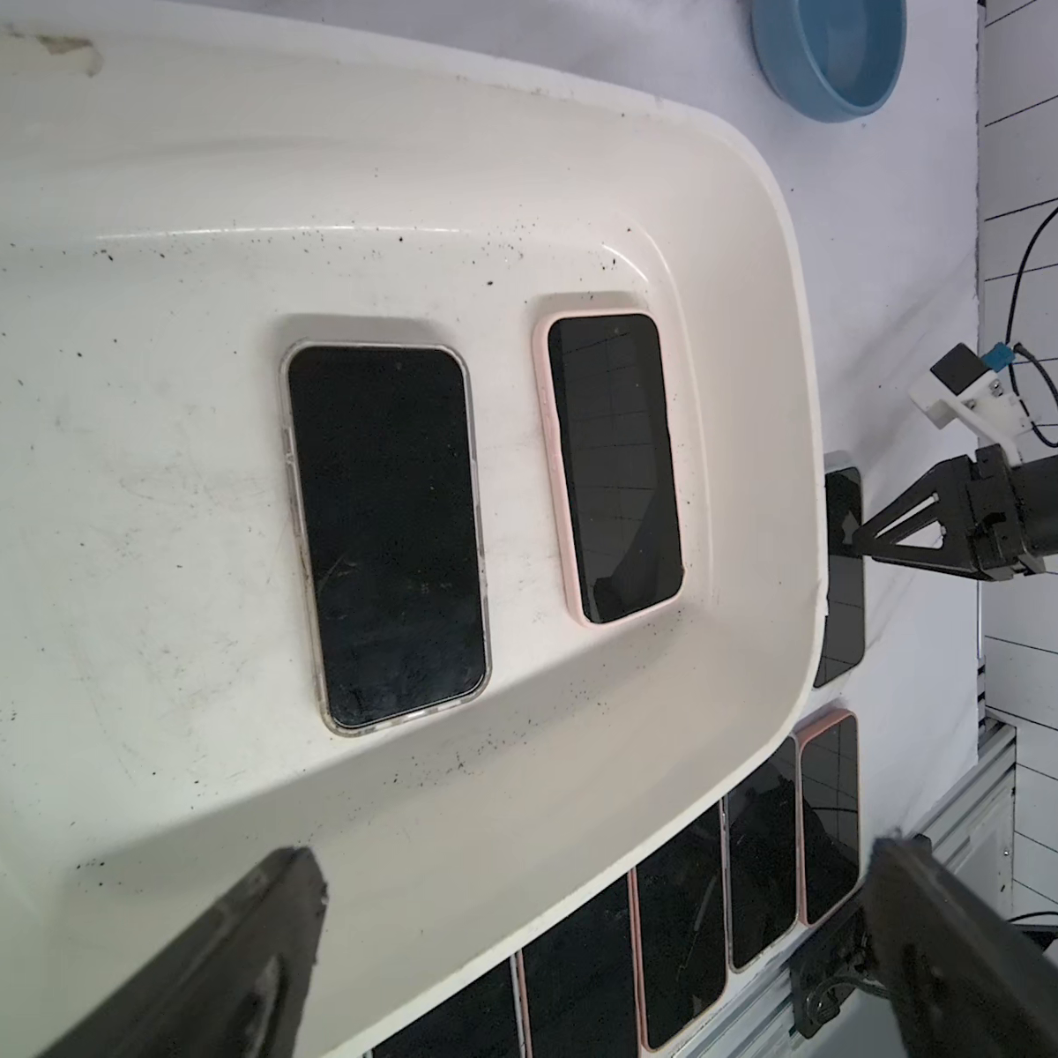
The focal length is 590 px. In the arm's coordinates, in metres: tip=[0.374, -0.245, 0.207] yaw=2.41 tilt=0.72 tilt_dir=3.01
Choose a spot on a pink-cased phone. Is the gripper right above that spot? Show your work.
Pink-cased phone: pixel (615, 468)
Spot straight below the gripper: (315, 632)
Offset right in the image ≈ 0.148 m
Offset up in the image ≈ 0.061 m
Image right, in the arm's axes = (cos(yaw), sin(yaw)) = (cos(2.41), sin(2.41)) = (-0.744, 0.668)
Image up, in the arm's axes = (-sin(yaw), cos(yaw)) = (-0.668, -0.744)
Move = offset right · image right + offset up · image up = 0.148 · (-0.744, 0.668) + 0.061 · (-0.668, -0.744) = (-0.151, 0.053) m
Target = tip + move = (0.374, -0.245) + (-0.151, 0.053) = (0.223, -0.192) m
Length of the move = √((-0.151)² + 0.053²) = 0.160 m
Lined up (within 0.02 m)? 0.160 ≥ 0.02, so no
